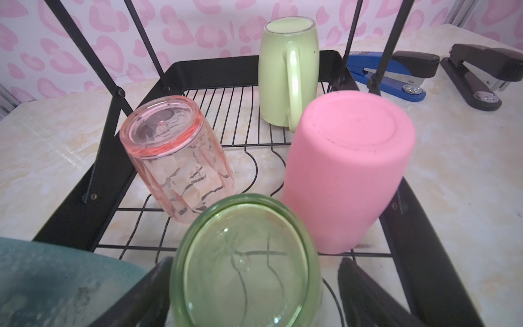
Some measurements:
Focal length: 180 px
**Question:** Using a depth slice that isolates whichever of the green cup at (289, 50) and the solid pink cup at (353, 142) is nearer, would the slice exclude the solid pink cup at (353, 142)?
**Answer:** No.

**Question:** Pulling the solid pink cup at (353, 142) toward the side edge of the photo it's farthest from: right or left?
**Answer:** Left.

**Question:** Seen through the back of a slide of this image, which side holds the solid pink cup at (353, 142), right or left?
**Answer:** Left.

